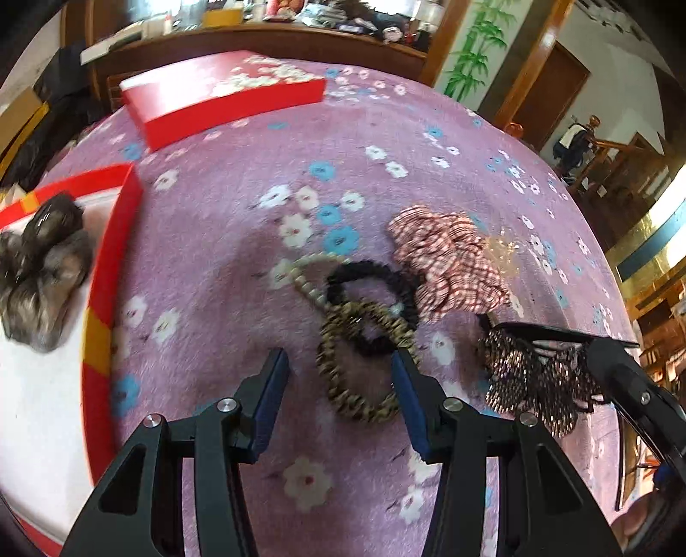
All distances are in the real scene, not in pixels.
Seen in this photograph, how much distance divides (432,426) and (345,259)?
0.12 m

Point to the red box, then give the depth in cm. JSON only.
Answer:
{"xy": [115, 274], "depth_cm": 11.4}

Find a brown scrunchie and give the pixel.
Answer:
(38, 274)

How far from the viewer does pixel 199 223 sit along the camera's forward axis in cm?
15.5

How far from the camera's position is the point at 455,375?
0.463 ft

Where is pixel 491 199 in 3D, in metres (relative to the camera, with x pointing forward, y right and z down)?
(0.257, 0.173, -0.101)

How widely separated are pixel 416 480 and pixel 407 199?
20.7cm

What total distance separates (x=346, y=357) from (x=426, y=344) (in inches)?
1.97

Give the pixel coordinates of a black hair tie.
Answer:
(372, 274)

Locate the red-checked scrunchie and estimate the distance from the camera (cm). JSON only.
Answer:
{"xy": [449, 262], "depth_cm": 13.6}

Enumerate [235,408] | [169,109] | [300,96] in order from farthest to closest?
[300,96] → [169,109] → [235,408]

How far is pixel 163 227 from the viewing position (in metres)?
0.15

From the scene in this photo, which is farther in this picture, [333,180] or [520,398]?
[333,180]

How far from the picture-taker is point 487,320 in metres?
0.17

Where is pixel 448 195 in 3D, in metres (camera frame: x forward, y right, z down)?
(0.234, 0.106, -0.090)

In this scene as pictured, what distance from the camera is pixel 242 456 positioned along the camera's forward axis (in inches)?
2.43

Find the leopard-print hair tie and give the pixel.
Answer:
(364, 364)

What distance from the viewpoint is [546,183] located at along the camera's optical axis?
0.38 meters

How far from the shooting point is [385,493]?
100mm

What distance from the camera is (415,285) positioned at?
5.83 inches

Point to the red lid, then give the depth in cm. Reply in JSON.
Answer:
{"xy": [223, 94], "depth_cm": 19.5}

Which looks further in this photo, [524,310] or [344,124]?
[344,124]

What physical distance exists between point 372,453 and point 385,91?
20.72 inches
